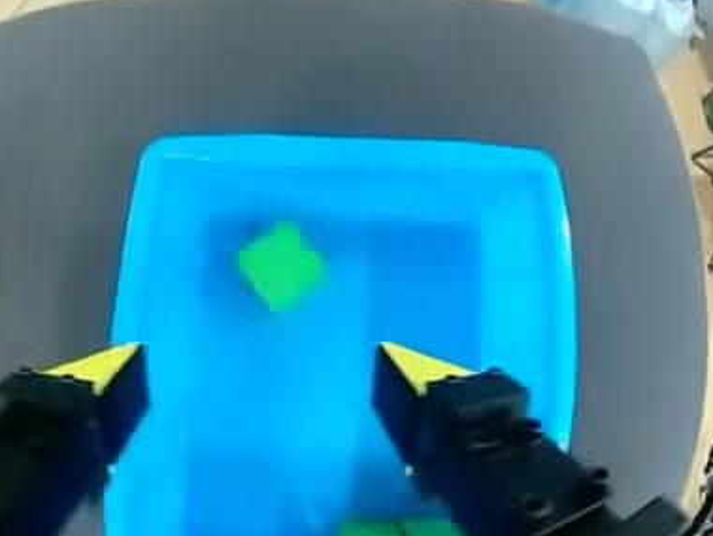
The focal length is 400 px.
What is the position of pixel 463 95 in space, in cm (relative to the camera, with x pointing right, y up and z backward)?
(7.2, 10.6, -23.3)

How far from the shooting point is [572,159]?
233mm

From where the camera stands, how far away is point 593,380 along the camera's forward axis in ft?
0.687

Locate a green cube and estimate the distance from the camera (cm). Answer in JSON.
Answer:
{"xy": [281, 265], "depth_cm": 16.9}

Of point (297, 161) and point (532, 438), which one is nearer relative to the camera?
point (532, 438)

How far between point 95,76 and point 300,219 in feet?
0.611

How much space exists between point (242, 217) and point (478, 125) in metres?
0.152

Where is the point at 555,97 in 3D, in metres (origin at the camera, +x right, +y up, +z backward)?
(0.148, 0.112, -0.241)

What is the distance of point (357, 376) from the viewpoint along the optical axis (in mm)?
192

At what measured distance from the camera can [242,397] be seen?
184mm

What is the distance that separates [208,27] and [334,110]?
0.113m

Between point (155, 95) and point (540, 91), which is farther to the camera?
point (540, 91)

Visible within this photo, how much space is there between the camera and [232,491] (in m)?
0.175

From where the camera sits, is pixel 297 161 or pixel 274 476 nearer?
pixel 297 161

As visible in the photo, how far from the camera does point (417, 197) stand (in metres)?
0.174

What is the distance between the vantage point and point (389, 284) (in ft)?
0.659

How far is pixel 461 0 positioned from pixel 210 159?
240 millimetres

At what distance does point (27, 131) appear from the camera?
0.199 m
